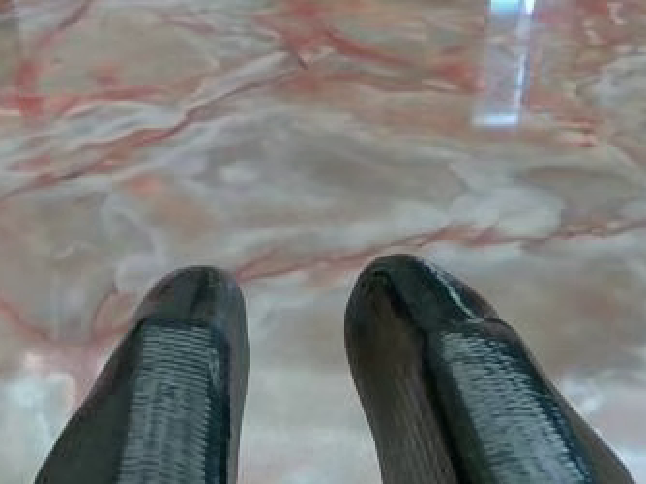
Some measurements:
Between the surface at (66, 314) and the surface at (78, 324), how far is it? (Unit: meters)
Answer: About 0.010 m
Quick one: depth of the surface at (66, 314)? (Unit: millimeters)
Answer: About 331 mm
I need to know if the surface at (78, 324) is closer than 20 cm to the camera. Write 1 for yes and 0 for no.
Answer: 0
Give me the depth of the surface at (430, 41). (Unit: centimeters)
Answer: About 65.4 cm
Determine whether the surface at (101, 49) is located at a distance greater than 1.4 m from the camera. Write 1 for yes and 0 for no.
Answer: 0
